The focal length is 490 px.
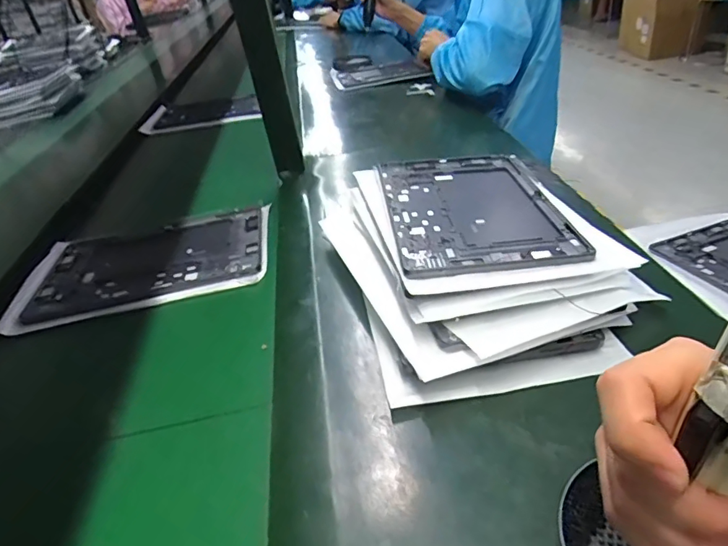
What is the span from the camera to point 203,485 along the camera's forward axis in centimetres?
34.7

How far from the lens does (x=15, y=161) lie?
1.173 metres

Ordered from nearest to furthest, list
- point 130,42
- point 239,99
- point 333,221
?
point 333,221 < point 239,99 < point 130,42

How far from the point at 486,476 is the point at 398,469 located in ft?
0.191

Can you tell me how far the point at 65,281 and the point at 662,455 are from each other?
635mm

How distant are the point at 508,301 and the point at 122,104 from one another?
1899mm

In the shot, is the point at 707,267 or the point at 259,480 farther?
the point at 707,267

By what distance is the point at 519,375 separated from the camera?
1.250 feet

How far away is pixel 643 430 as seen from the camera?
0.173 m

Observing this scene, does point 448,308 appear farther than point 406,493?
Yes

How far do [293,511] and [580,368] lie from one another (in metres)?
0.240

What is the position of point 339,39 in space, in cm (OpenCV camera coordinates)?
(-8.7, -85.8, 182.4)

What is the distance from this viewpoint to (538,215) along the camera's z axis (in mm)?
480

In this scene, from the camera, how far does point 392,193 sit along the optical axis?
541 millimetres

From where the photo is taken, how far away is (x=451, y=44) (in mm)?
929

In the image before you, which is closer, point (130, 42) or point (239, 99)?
point (239, 99)

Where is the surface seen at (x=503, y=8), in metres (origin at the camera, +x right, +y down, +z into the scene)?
(0.256, -0.484, 0.886)

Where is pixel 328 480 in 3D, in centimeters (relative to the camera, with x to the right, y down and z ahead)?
(-2.3, 13.8, 33.0)

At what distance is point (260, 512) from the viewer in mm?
319

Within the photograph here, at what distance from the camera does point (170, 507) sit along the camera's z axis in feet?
1.116

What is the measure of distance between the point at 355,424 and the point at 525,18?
2.797ft

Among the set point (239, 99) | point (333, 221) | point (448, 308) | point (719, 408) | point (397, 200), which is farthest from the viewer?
point (239, 99)

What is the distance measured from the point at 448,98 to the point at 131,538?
922mm
